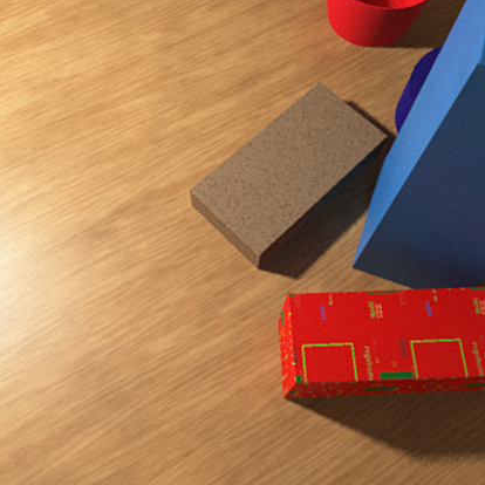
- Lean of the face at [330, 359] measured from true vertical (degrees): 90
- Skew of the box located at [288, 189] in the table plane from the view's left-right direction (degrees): 45
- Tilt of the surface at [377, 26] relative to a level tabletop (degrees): 79
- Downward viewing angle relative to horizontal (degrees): 68
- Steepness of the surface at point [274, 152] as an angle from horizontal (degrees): 0
